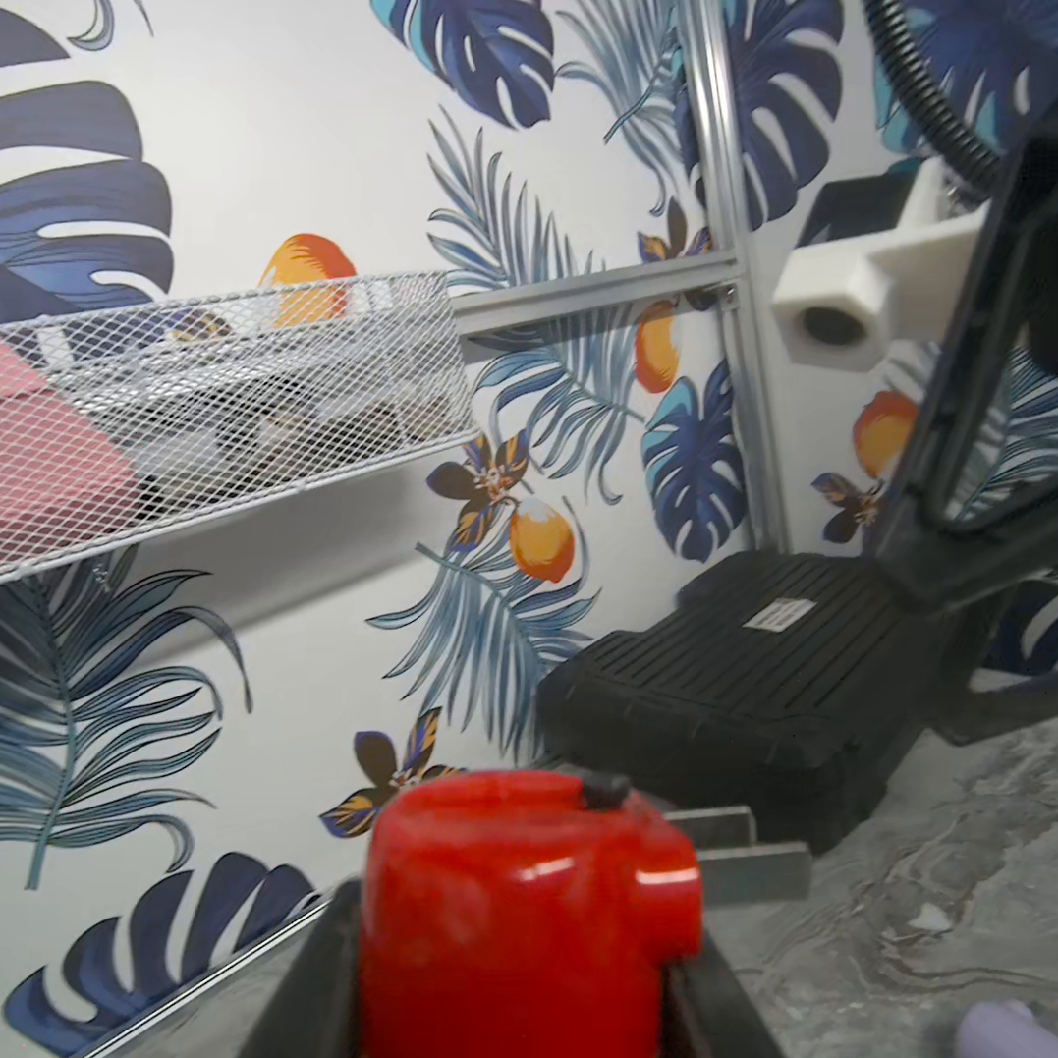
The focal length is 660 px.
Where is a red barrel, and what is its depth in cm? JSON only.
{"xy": [532, 903], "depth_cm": 6.6}
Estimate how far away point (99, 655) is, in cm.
44.9
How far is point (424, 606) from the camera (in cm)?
56.6
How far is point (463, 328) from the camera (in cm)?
56.6
